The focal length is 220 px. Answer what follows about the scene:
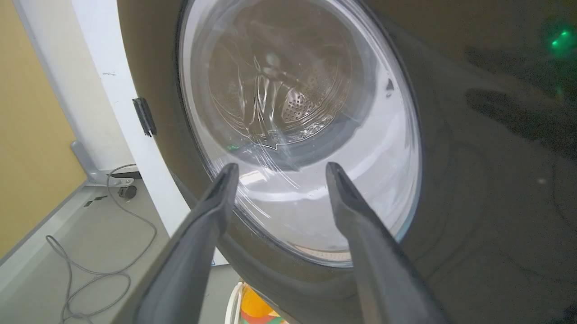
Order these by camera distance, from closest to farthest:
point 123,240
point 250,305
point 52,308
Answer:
1. point 250,305
2. point 52,308
3. point 123,240

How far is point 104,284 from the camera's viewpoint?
594mm

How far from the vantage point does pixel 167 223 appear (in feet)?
1.640

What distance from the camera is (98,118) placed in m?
0.854

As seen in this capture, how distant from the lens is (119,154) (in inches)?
37.03

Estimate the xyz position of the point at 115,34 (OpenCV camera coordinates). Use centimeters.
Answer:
(-24.6, -17.8, 30.9)

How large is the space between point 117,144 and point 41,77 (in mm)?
332

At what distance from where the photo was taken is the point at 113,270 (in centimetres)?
62.8

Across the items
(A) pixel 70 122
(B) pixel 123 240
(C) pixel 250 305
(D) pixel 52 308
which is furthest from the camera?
(A) pixel 70 122

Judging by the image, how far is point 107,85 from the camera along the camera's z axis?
1.118 ft

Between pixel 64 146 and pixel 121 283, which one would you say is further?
pixel 64 146

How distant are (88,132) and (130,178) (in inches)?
9.56

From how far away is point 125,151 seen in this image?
94.0 cm

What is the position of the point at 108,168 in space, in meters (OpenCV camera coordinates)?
(-0.787, 0.056, 0.967)

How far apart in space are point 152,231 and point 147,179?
16.33 inches

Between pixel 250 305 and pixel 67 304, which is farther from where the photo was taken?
pixel 67 304

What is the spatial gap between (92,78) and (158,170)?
0.660 metres

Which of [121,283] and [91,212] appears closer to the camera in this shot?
[121,283]

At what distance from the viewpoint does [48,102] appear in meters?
0.750

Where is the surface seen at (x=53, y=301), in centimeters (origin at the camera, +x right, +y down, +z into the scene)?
(-62.7, 39.6, 55.2)

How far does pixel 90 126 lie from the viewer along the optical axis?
2.834 ft

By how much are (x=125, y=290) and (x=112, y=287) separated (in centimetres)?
4.4

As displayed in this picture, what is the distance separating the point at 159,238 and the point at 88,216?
38.1 centimetres
